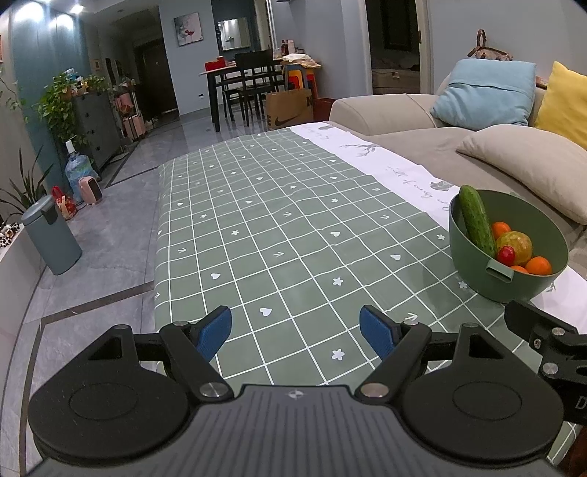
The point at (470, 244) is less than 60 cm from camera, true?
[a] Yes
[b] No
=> [a] Yes
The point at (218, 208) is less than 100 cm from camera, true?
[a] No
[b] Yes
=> [b] Yes
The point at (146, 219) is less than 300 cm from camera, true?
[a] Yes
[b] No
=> [a] Yes
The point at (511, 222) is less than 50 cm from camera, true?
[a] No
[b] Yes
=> [b] Yes
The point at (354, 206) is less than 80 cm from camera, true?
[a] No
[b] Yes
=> [b] Yes
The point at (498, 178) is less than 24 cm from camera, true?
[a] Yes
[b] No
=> [b] No
